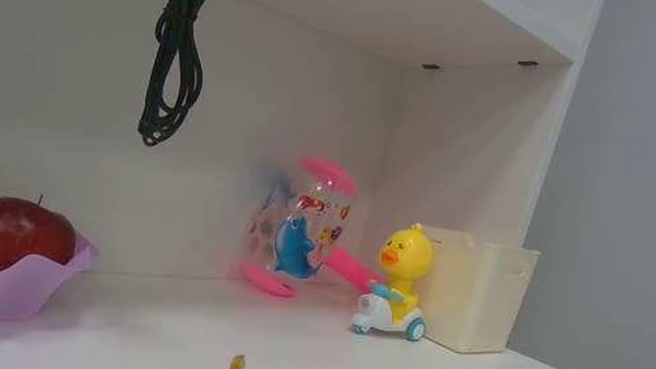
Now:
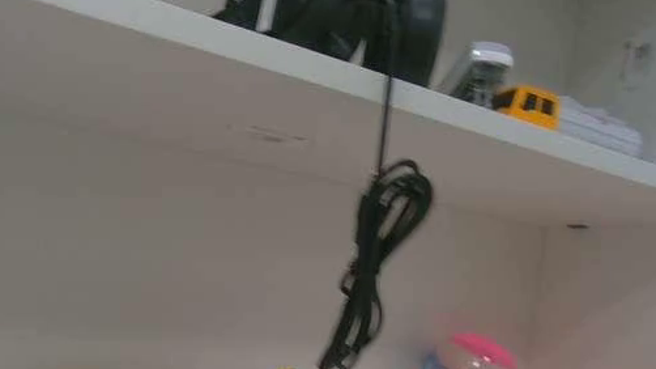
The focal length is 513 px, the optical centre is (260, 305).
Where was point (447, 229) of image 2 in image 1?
[308, 52]
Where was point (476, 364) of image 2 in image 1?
[320, 188]
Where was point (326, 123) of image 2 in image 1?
out of view
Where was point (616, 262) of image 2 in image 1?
[456, 102]
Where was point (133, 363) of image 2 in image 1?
out of view
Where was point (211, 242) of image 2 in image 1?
[46, 20]
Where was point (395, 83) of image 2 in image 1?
out of view
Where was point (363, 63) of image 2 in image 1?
out of view
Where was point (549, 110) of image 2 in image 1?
out of view
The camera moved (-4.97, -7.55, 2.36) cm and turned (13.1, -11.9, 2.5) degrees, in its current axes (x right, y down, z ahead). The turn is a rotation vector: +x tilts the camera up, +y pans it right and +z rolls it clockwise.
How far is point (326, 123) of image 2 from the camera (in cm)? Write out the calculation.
Same point in image 1: out of view, so can't triangulate
Depth ≈ 36.5 cm
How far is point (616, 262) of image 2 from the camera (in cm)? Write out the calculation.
Same point in image 1: (456, 102)
Lens distortion: small
With the camera's turn undone = (456, 102) rotated by (-13.1, 11.9, -2.5) degrees = (565, 204)
Disparity in y = 204 − 262 = -58 px
Pixels from centre = 204 − 305 = -101 px
Depth = (focal length × move down − pixels from centre × move ahead) ÷ disparity = (513 × (-7.55) − (-101) × 2.36) ÷ (-58) = (-3873.15 − (-238.36)) ÷ (-58) = -3634.79 ÷ (-58) = 62.7 cm
